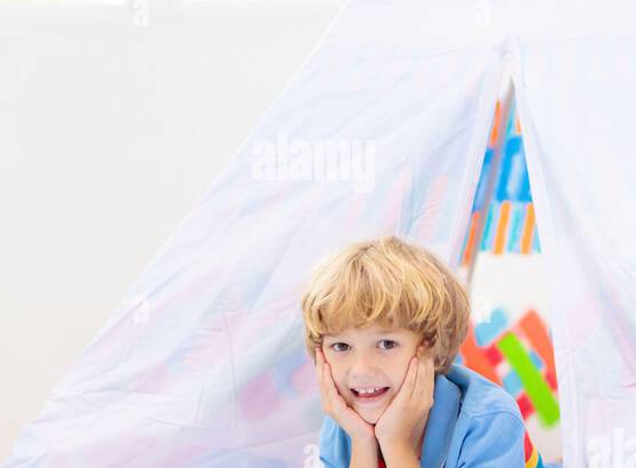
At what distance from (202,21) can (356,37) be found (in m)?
0.94

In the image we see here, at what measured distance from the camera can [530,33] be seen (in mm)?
2533

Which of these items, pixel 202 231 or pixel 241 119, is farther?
pixel 241 119

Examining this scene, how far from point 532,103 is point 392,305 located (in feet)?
1.47

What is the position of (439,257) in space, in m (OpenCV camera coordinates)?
(0.17, 0.03, 2.45)

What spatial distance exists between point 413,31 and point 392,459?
72cm

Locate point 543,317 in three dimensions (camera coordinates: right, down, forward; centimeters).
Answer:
(43, 16, 331)

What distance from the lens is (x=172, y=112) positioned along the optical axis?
3491mm

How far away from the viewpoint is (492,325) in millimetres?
3337

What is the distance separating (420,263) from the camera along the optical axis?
2.26 meters

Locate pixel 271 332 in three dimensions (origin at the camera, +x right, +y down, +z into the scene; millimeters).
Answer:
(-67, 142, 2505)

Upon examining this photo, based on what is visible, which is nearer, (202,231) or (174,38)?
(202,231)

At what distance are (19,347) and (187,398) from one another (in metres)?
1.07

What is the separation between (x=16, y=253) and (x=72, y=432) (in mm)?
1069

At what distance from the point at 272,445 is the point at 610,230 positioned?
0.59m

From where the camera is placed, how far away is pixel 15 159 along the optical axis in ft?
11.6

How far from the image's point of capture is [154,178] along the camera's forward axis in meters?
3.49

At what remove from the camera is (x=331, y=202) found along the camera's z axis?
2.52 m

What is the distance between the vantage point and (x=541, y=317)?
332cm

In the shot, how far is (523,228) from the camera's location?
3208 millimetres
